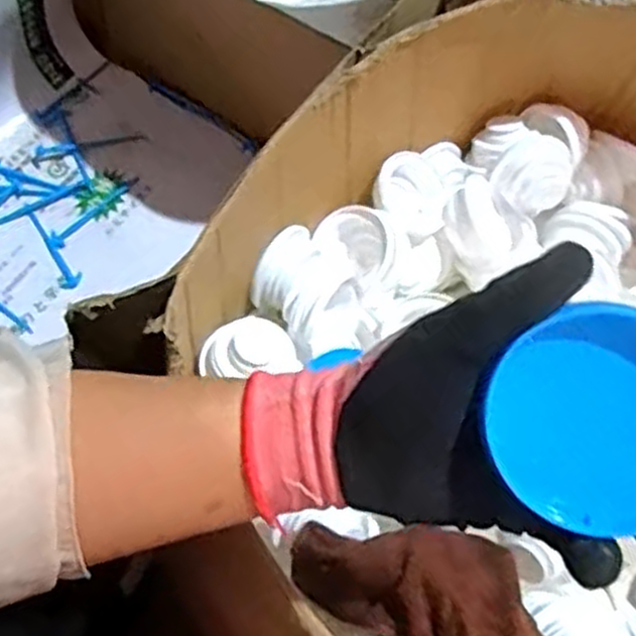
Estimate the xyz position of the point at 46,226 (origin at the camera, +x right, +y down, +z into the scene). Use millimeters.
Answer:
(-319, -108, 903)

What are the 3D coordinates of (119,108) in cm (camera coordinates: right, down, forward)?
(-25.9, -27.3, 99.3)

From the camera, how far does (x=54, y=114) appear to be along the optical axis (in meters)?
0.954

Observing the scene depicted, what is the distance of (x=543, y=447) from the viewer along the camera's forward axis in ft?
0.998

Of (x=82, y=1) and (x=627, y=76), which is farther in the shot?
(x=82, y=1)

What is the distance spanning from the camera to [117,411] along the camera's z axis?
13.23 inches

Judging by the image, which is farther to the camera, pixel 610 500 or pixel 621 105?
pixel 621 105

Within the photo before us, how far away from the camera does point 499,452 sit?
301 mm

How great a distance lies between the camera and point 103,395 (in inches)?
13.40

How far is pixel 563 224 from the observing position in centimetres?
76.1

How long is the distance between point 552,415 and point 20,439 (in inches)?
8.16

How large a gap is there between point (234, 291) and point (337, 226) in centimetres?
12.8

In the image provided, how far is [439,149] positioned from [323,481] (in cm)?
46.7

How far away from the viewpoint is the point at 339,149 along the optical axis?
63.1cm

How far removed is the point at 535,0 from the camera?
615 millimetres

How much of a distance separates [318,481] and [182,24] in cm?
80.7

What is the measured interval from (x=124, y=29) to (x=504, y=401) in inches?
33.02

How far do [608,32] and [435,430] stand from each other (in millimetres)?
488

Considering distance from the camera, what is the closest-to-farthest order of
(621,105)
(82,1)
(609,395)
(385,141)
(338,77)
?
(609,395)
(338,77)
(385,141)
(621,105)
(82,1)

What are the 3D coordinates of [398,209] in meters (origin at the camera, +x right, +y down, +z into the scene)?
(0.070, -0.096, 0.695)

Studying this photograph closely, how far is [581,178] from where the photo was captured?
75.0 cm

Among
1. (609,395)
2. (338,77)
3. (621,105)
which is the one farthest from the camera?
(621,105)
